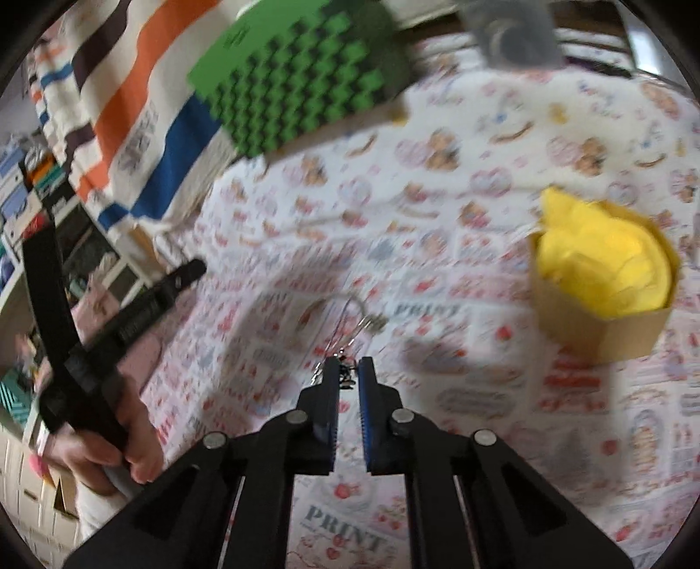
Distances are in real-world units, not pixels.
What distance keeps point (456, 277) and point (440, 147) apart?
0.358 feet

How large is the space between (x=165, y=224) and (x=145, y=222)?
0.422 feet

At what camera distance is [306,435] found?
0.248 feet

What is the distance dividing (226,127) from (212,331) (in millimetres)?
252

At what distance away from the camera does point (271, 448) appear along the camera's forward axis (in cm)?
6.4

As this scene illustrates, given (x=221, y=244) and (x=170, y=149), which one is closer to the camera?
(x=170, y=149)

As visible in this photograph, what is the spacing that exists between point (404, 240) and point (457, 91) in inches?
6.13

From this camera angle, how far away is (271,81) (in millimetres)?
163

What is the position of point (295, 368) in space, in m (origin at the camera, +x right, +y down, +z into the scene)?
(-0.045, 0.061, 0.216)

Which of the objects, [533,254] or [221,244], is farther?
[221,244]

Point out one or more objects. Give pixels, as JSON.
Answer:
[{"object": "thin chain necklace", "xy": [345, 377]}, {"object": "brown cardboard box", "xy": [603, 324]}, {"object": "silver bangle", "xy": [345, 312]}]

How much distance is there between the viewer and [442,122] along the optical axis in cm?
16.9

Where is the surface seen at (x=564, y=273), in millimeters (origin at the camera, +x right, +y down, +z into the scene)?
(148, -15, 139)

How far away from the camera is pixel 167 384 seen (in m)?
0.294

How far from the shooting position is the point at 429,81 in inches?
6.41

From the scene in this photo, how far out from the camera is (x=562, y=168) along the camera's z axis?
0.147 metres

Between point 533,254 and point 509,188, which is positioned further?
point 509,188

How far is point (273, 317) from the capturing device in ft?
0.893
